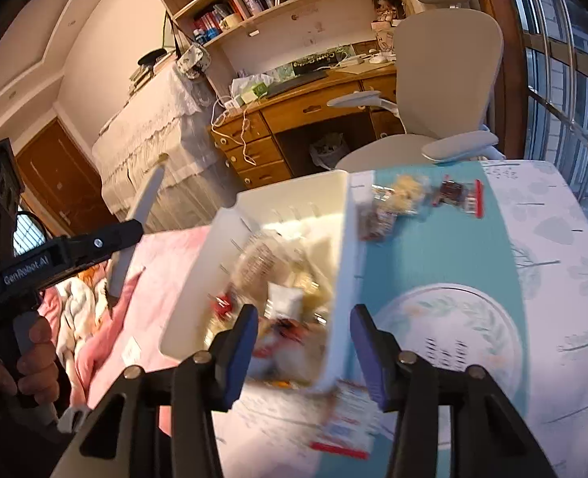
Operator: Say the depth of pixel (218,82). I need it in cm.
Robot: Estimated at 125.0 cm.
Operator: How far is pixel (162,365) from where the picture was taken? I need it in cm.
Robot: Its depth is about 53.7 cm.
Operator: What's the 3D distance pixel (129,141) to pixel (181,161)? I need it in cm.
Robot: approx 63.2 cm
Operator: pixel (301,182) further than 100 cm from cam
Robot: No
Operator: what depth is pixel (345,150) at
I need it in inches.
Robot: The depth is 58.8 in.
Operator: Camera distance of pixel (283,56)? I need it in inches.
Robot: I'd estimate 48.9 in.
